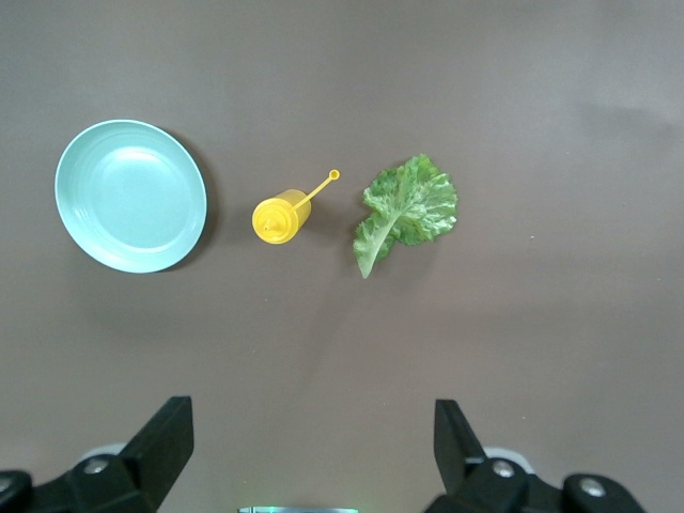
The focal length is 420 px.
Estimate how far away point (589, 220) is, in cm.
56.0
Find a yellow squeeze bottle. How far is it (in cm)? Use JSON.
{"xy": [281, 214], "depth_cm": 41.1}
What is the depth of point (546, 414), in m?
0.628
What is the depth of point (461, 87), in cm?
52.3
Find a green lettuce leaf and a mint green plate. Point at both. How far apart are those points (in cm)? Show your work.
Green lettuce leaf: pixel (412, 198), depth ≈ 54.1 cm
Mint green plate: pixel (129, 186), depth ≈ 55.2 cm
Difference across the image ≈ 37.7 cm
Depth difference = 55.2 - 54.1 = 1.1 cm
Distance = √(difference across the image² + depth difference²) = √(37.7² + 1.1²) = 37.7 cm
